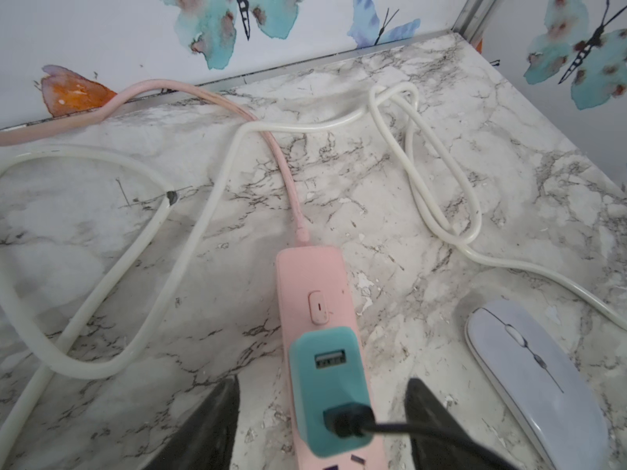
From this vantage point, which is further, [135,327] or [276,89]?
[276,89]

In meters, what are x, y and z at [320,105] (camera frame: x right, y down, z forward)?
(0.008, -0.124, 0.273)

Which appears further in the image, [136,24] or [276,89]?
[276,89]

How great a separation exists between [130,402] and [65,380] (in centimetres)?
3.6

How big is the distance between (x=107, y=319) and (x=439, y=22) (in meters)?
0.512

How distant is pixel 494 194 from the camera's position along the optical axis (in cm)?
26.7

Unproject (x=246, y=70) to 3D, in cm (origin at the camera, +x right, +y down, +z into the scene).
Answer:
(-7.1, -16.3, 28.3)

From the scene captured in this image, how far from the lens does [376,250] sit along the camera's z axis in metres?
0.212

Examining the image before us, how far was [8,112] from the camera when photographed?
20.0 centimetres

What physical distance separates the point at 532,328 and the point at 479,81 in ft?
1.019

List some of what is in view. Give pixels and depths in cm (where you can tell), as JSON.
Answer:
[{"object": "teal charger", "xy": [326, 374]}, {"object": "pink power strip", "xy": [311, 281], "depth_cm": 15.9}, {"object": "black cable plug", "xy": [345, 418]}]

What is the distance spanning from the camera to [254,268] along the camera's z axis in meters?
0.186

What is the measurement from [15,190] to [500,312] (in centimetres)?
34.8

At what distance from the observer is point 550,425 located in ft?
0.529

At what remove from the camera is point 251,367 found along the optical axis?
161 millimetres

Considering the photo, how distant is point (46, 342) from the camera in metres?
0.143

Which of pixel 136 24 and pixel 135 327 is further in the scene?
pixel 136 24

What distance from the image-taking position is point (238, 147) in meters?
0.220
